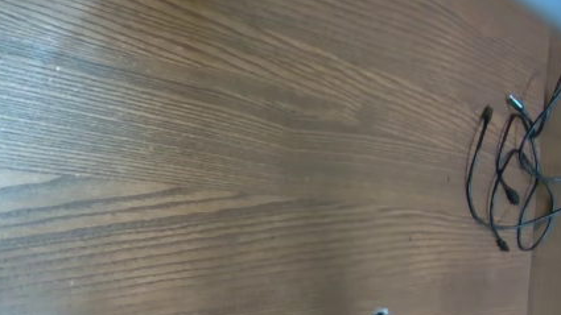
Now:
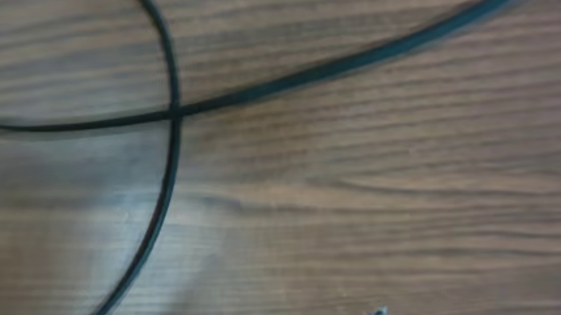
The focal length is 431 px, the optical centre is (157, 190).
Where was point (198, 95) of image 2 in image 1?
out of view
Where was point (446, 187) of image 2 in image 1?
[195, 11]
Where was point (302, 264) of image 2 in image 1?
[102, 21]
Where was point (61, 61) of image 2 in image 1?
out of view
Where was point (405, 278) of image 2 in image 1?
[161, 52]
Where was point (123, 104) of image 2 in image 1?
out of view
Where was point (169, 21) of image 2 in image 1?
out of view
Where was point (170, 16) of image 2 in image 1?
out of view
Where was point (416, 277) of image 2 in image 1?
[167, 54]
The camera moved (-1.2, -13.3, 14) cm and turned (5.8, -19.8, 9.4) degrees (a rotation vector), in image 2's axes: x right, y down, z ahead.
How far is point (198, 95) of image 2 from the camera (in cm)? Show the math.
Same point in image 1: out of view, so can't triangulate
Estimated depth ≈ 20.3 cm
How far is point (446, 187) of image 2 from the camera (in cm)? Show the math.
Same point in image 1: (195, 11)
Lens distortion: small
Corrected for the turn = (195, 11) rotated by (-5.8, 19.8, -9.4) degrees = (322, 32)
Disparity in y = 32 - 187 = -155 px
Pixels from centre = 32 - 190 = -158 px
Depth = (focal length * move down - pixels from centre * move ahead) / disparity = (431 * (-13.3) - (-158) * 14) / (-155) = (-5732.3 - (-2212)) / (-155) = -3520.3 / (-155) = 22.7 cm
